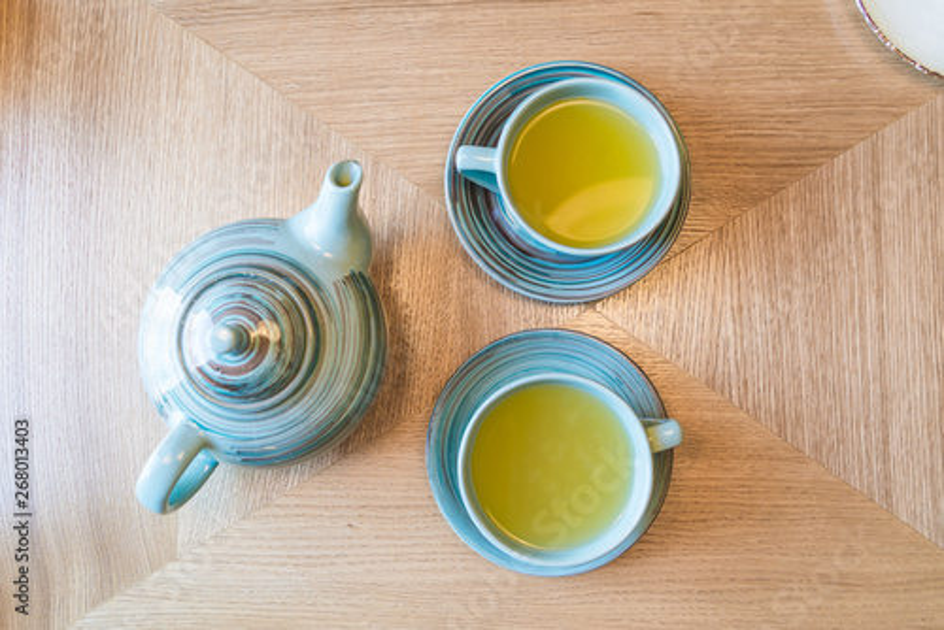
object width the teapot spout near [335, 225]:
45 millimetres
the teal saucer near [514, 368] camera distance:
719 millimetres
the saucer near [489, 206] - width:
148 millimetres
